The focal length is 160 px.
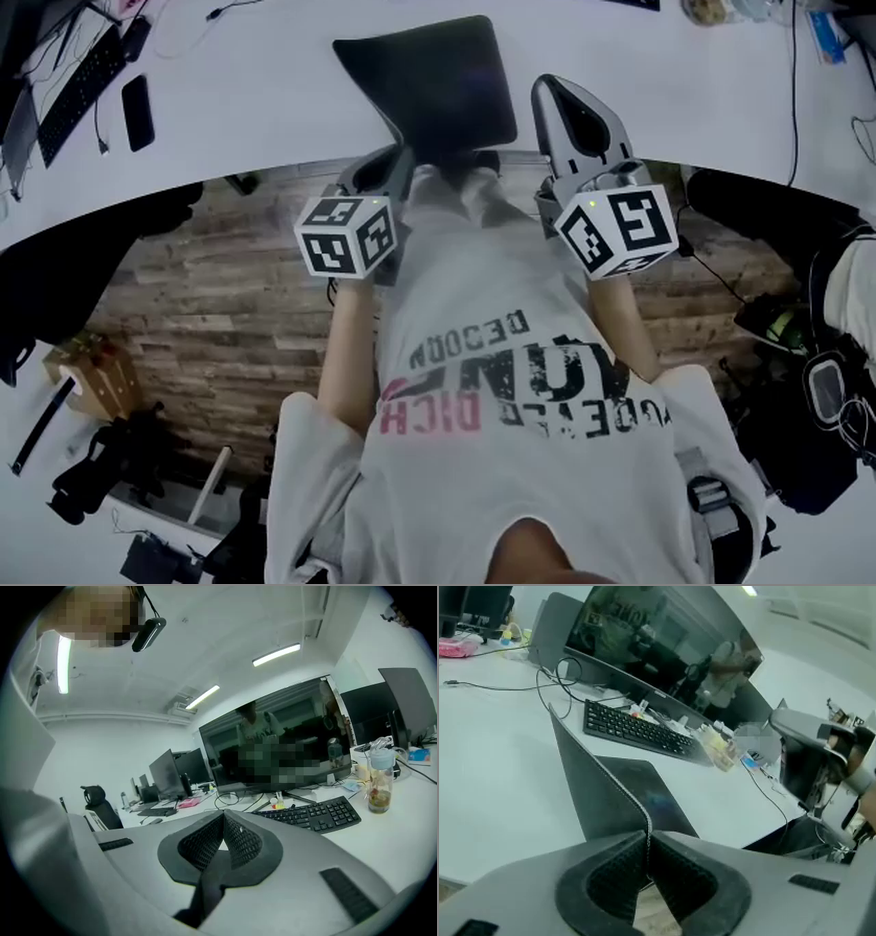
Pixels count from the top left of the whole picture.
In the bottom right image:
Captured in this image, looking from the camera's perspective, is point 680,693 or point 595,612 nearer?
point 595,612

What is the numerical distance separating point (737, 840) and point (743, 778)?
1.438 feet

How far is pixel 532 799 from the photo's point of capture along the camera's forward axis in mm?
144

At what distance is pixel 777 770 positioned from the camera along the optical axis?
4.778ft

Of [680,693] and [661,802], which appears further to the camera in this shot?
[680,693]

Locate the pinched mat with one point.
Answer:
(595, 779)

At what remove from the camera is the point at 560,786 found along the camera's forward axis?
0.179m

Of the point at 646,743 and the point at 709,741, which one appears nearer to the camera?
the point at 646,743

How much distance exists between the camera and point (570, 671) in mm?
430

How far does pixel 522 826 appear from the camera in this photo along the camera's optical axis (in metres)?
0.119

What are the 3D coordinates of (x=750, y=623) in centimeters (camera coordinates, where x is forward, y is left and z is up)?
(254.3, -212.0, 295.5)

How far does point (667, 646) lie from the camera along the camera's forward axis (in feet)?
1.229

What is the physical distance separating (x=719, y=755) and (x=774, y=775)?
1.221m

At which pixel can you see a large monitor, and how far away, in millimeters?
(662, 636), 351 millimeters

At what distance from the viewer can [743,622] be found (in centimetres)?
249.0

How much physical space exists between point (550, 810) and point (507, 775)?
70 mm

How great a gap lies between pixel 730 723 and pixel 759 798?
0.654 m

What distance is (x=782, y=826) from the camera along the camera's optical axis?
1.874 ft

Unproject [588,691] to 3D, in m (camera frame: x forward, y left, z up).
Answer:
(0.450, 0.216, 0.225)
